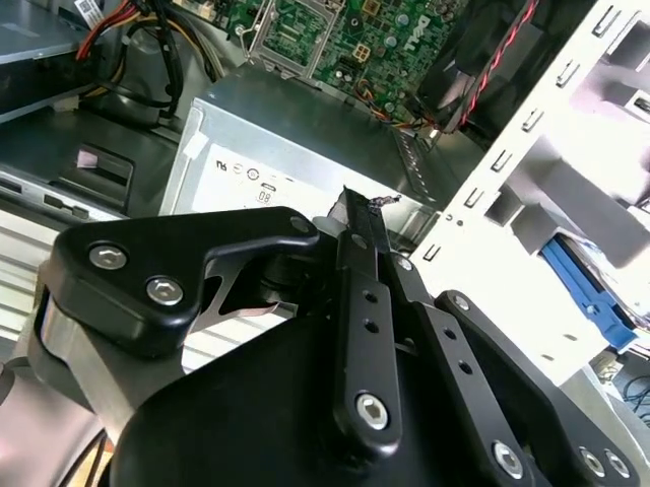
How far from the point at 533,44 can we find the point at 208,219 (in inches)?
6.52

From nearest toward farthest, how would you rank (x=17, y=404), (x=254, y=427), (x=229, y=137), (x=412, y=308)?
(x=254, y=427) < (x=412, y=308) < (x=229, y=137) < (x=17, y=404)

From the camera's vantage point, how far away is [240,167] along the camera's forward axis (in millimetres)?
214

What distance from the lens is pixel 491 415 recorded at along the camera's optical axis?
0.236 ft

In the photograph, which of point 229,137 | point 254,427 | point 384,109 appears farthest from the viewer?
point 384,109

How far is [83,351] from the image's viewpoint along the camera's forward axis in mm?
72

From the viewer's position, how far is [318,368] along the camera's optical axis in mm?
77

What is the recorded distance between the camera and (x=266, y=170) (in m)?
0.214

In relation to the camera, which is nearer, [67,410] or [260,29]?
[260,29]

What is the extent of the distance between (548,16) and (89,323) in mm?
205

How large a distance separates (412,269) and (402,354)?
3.9 centimetres

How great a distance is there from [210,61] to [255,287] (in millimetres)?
256

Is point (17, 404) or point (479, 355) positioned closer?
point (479, 355)

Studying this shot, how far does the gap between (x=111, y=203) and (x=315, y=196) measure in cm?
11.6

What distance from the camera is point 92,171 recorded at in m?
0.222

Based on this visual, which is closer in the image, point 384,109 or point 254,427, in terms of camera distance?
point 254,427

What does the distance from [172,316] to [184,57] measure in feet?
1.015

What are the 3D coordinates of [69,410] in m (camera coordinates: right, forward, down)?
(-0.259, 0.405, 0.173)

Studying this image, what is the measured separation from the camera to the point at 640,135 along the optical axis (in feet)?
1.126

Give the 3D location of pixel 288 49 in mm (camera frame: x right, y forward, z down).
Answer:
(-27, 308, -148)

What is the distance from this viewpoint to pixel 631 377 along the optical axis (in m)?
1.598

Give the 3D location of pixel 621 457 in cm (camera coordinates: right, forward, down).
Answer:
(6.0, 8.0, 4.4)

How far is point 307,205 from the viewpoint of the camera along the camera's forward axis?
8.81 inches
